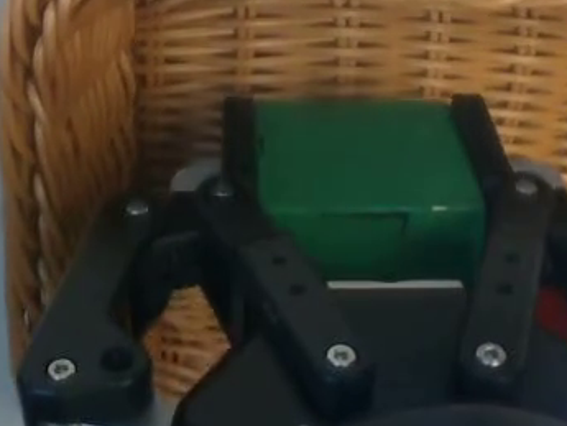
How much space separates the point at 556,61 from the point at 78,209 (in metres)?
0.143

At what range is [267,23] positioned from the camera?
11.01 inches

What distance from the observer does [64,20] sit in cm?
21.6

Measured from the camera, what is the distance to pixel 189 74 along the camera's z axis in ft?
0.934

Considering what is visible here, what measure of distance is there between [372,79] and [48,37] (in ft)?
0.352

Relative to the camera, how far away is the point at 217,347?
34.2cm

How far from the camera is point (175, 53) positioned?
0.281 metres

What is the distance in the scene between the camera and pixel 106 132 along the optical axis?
27.6 cm

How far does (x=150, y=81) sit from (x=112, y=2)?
0.042 m

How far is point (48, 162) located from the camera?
23.9cm

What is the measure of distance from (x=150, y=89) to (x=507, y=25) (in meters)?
0.102

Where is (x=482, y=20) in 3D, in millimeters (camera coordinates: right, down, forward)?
(55, -53, 288)

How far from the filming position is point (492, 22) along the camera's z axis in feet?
0.948

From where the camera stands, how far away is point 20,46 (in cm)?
21.9

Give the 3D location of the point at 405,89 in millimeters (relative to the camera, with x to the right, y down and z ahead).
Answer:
(35, -35, 296)

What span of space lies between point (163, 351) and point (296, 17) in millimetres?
124

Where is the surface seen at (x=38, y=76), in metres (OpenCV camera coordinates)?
(-0.055, -0.030, 0.222)

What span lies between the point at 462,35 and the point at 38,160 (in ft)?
0.413
